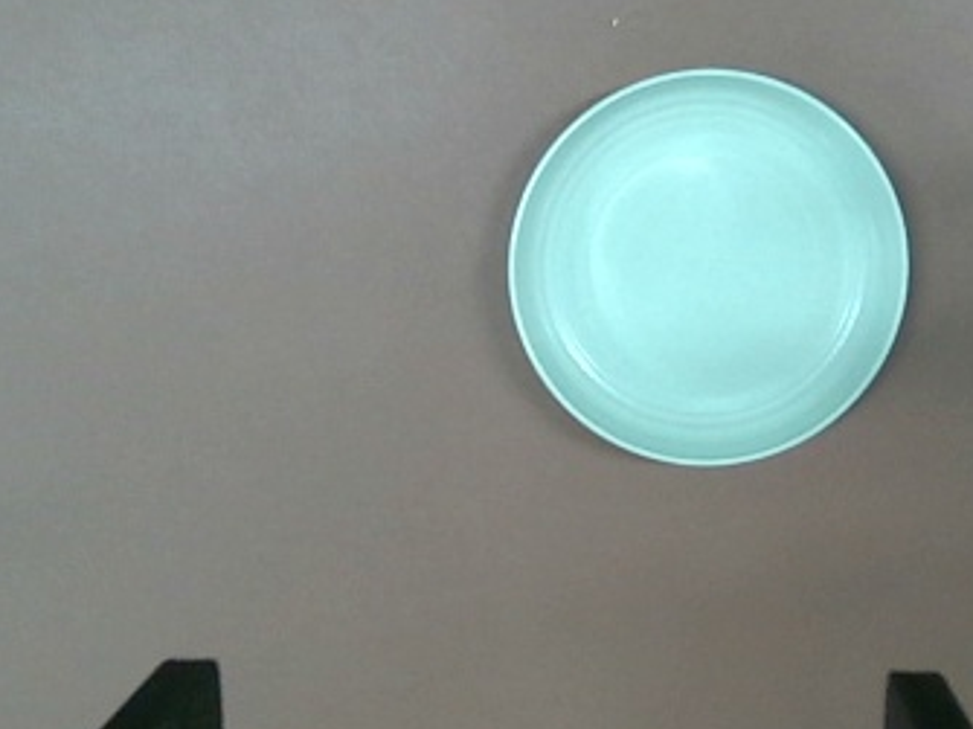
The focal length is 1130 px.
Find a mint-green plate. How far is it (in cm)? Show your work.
Location: (710, 230)
Endpoints: (509, 267), (907, 267)
Apparent span = 907 - 509 = 398 px
Physical span: about 18.5 cm
Depth = focal length * physical span / apparent span = 1130 * 18.5 / 398 = 52.5 cm
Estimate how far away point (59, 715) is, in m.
0.60
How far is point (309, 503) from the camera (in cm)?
56.4
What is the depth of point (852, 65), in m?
0.52
